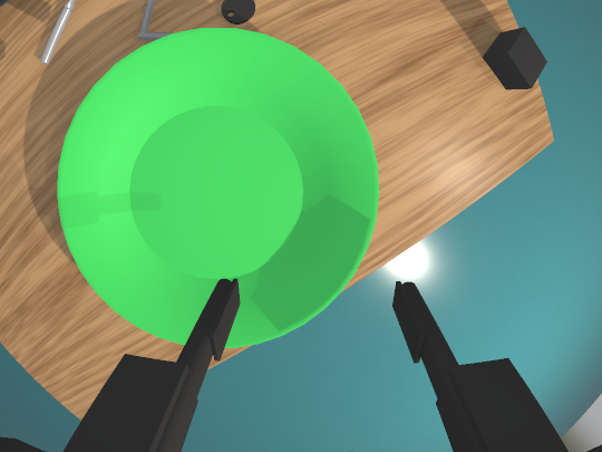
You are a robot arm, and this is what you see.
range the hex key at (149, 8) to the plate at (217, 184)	0.11 m
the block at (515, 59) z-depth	0.16 m
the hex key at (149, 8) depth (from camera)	0.14 m
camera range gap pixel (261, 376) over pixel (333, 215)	0.83 m
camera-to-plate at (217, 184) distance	0.18 m
